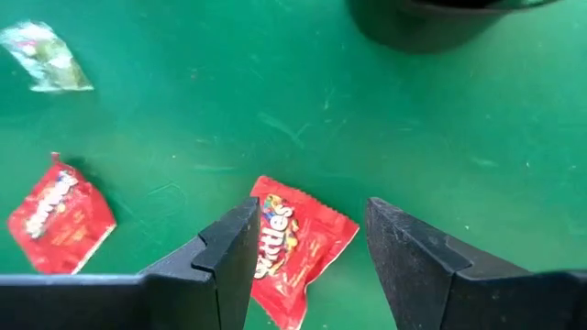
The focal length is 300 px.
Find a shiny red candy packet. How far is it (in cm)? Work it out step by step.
Pixel: (61, 224)
Opposite edges: (28, 258), (89, 183)
Size in the image = sqrt((89 - 28)^2 + (258 - 183)^2) = 97 px
Actual size: about 7.6 cm
Distance = focal length * actual size / size in the image = 300 * 7.6 / 97 = 23.5 cm
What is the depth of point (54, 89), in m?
0.234
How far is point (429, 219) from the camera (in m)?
0.192
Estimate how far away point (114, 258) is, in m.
0.224
